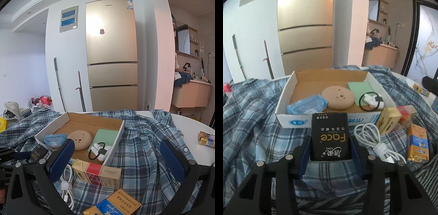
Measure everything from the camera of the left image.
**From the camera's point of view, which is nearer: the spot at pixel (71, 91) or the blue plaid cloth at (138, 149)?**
The blue plaid cloth at (138, 149) is in front.

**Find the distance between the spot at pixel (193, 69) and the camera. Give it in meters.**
Close to 1.244 m.

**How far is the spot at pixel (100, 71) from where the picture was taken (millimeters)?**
Roughly 1007 mm from the viewpoint.

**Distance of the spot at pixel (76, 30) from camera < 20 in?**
No

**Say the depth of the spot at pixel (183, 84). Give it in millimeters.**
I'd say 1002 mm.

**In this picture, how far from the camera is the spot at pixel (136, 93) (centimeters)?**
About 106.0 cm from the camera.

